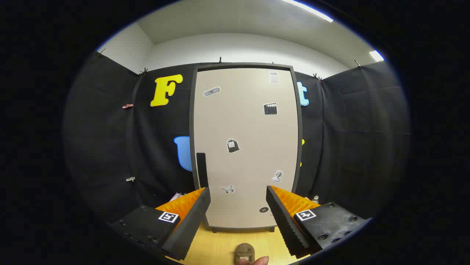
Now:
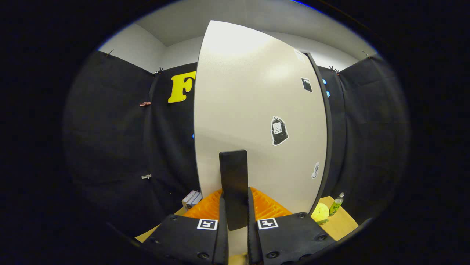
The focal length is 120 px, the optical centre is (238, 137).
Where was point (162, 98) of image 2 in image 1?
[145, 100]
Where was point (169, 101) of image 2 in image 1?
[151, 104]
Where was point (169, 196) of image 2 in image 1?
[153, 198]
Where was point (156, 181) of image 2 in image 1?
[140, 184]
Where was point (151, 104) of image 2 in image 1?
[133, 106]
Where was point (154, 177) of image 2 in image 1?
[137, 180]
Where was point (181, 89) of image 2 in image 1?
[164, 93]
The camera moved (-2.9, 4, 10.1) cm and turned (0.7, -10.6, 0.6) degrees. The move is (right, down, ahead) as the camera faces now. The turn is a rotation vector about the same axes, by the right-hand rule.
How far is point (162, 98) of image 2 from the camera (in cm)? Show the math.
Match in image 1: (145, 100)
Lens distortion: too large to triangulate
Depth by eye ≈ 68.4 cm
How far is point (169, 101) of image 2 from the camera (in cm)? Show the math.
Match in image 1: (151, 104)
Lens distortion: too large to triangulate
Depth by eye ≈ 67.8 cm
